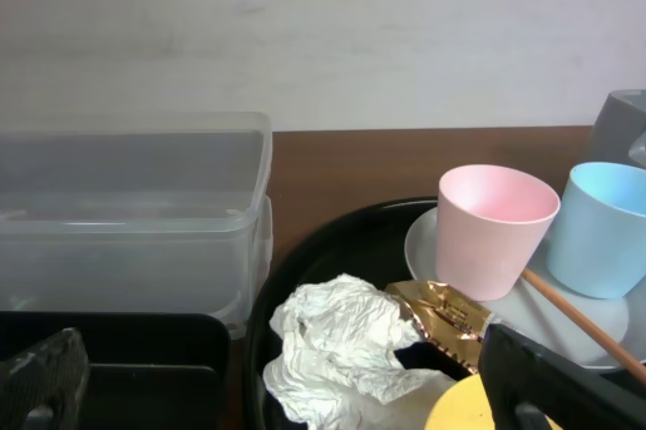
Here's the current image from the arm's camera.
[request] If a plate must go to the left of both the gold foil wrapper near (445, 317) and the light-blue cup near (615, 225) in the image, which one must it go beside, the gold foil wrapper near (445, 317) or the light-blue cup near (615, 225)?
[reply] the gold foil wrapper
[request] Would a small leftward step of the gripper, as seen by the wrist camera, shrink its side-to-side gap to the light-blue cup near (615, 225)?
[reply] no
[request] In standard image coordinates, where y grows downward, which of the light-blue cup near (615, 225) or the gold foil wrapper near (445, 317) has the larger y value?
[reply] the gold foil wrapper
